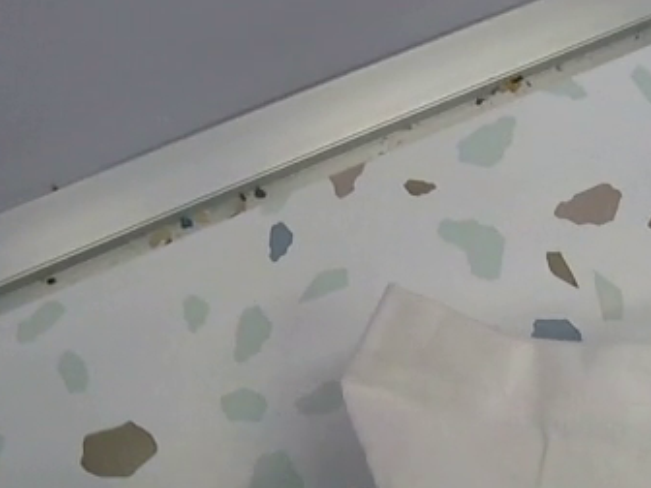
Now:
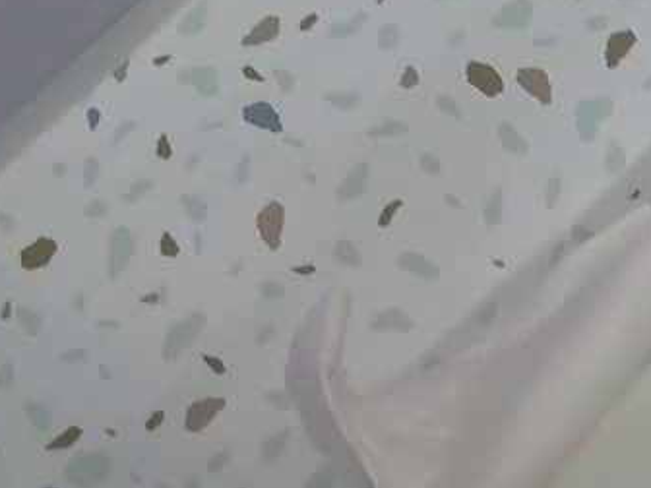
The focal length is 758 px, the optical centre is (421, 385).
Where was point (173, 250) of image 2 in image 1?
out of view
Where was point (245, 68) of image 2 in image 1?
[551, 254]
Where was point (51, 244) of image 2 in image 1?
[146, 441]
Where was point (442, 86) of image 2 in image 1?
out of view
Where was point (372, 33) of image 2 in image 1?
out of view
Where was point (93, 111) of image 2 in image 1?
[282, 229]
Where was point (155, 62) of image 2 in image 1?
[407, 187]
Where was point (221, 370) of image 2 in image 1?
out of view
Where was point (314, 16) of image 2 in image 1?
out of view
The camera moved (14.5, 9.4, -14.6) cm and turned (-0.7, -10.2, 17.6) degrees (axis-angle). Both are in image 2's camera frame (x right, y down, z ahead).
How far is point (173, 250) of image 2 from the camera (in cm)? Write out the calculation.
Same point in image 1: out of view, so can't triangulate
Estimated depth ≈ 34.5 cm
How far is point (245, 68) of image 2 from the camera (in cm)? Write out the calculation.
Same point in image 1: (551, 254)
Lens distortion: small
Corrected for the turn = (551, 254) rotated by (0.7, 10.2, -17.6) degrees = (644, 183)
Shift in x = 644 - 245 = 399 px
Pixels from centre = 644 - 421 = 223 px
Depth = (focal length × move right - pixels from centre × move ahead) / shift = (758 × 14.5 - 223 × (-14.6)) / 399 = (10991 - (-3255.8)) / 399 = 14246.8 / 399 = 35.7 cm
